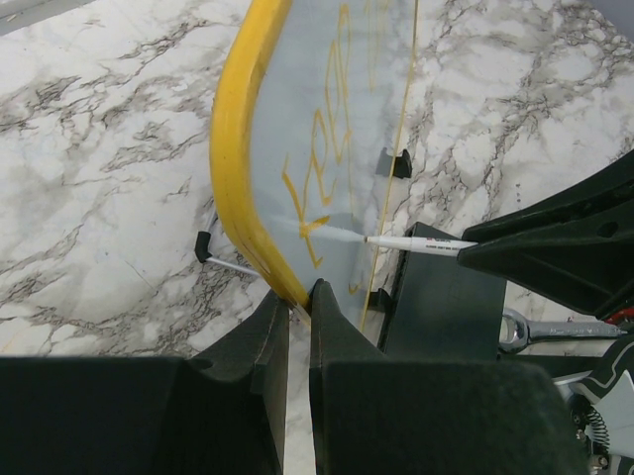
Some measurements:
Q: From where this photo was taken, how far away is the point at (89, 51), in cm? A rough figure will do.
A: 36 centimeters.
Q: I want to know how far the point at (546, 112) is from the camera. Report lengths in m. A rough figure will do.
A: 0.48 meters.
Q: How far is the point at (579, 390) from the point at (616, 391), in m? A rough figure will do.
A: 0.04 meters.
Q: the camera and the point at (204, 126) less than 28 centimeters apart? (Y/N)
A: N.
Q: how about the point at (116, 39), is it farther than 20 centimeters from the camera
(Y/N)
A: Y.
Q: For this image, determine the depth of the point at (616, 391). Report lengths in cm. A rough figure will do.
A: 32 centimeters.
